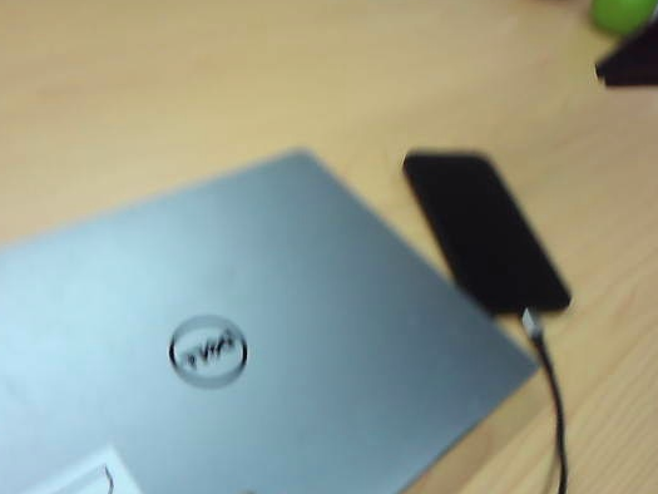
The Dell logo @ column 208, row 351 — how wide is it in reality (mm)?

roughly 39 mm

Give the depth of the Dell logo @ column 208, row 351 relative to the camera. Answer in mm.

roughly 297 mm

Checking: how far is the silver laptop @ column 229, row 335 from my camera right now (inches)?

roughly 12.1 in

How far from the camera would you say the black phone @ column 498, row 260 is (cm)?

roughly 40.8 cm

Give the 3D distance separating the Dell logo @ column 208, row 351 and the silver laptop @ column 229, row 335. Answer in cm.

roughly 1.6 cm

